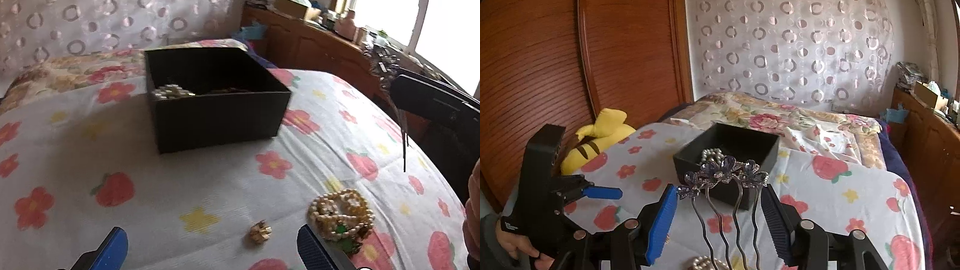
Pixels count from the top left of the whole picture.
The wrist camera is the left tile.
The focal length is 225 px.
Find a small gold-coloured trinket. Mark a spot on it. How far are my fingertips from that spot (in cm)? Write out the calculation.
Where the fingertips would meet: at (212, 224), depth ≈ 13.1 cm
Small gold-coloured trinket: at (259, 232), depth ≈ 14.9 cm
Ahead = object depth − fingertip depth = 14.9 − 13.1 = 1.8 cm
Right of the fingertips ≈ 3.2 cm
Down from the fingertips ≈ 1.1 cm
Distance = √(ahead² + right² + down²) = √(1.8² + 3.2² + 1.1²) = 3.8 cm
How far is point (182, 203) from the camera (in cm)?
16.5
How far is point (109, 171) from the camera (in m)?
0.178
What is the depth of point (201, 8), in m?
1.646
